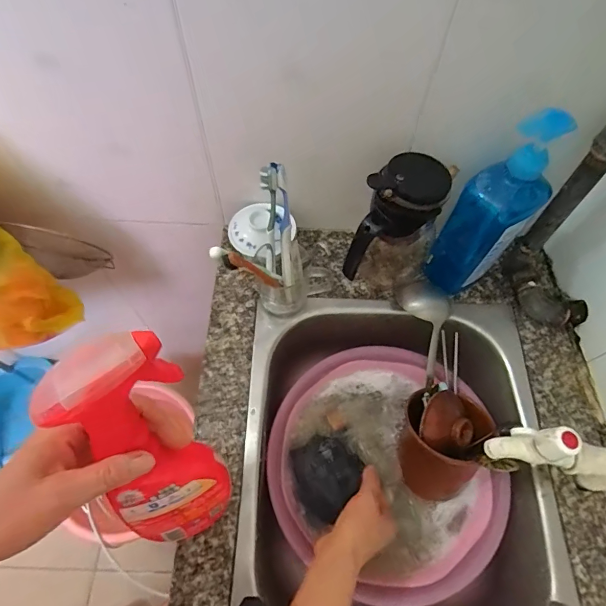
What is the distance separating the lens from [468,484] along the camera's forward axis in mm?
542

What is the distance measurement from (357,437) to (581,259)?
40.1 centimetres

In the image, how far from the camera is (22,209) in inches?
23.62

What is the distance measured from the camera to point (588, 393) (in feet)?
1.74

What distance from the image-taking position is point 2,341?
561 millimetres

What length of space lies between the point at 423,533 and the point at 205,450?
32.1 centimetres

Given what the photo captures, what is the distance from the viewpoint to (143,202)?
609 millimetres

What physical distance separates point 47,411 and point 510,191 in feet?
1.52

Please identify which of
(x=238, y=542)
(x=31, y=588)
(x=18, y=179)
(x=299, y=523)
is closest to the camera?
(x=238, y=542)

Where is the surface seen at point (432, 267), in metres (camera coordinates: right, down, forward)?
(0.178, -0.048, 0.556)

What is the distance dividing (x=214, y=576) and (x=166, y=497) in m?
0.14

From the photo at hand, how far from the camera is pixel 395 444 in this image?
0.55 metres

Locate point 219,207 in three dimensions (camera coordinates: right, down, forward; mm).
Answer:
(-124, -143, 603)

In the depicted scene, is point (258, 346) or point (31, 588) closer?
point (258, 346)

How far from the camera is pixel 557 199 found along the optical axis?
19.46 inches

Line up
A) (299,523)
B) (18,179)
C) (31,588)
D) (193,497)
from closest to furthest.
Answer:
(193,497) → (299,523) → (18,179) → (31,588)

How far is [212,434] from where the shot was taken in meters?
0.48

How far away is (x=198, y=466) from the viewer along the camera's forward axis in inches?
14.30

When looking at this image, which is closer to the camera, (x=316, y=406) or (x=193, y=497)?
(x=193, y=497)

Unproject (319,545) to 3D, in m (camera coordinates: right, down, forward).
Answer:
(0.017, 0.255, 0.424)

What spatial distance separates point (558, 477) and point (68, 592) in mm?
1200

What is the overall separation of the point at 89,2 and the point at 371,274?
0.44 metres
